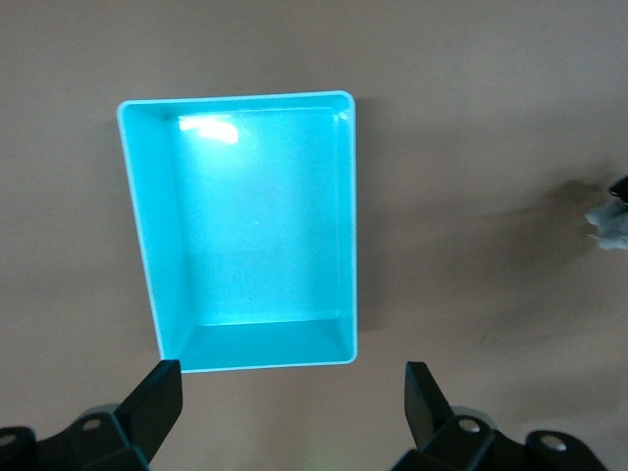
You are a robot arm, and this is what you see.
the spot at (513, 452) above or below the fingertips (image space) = below
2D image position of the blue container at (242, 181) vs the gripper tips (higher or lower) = higher
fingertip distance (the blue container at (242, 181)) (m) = 0.38
